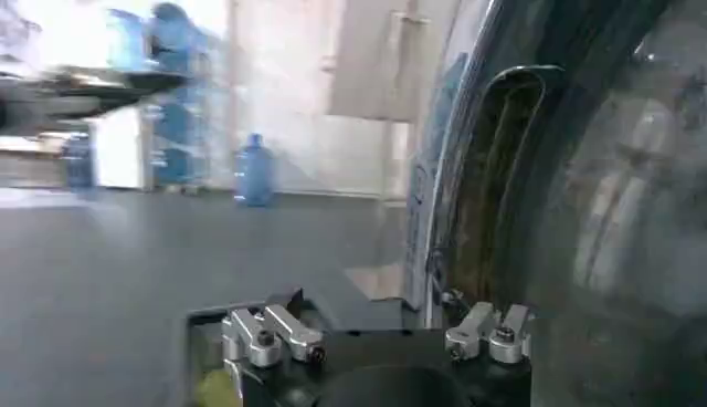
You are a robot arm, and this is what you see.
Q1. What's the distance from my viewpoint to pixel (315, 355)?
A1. Roughly 12.8 cm.

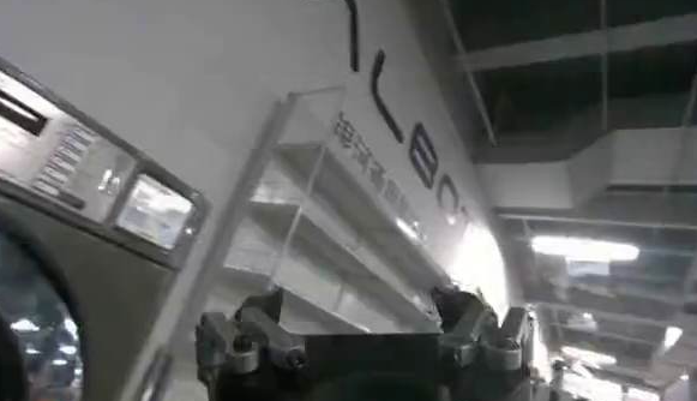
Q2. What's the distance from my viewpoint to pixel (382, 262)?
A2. Roughly 273.1 cm.

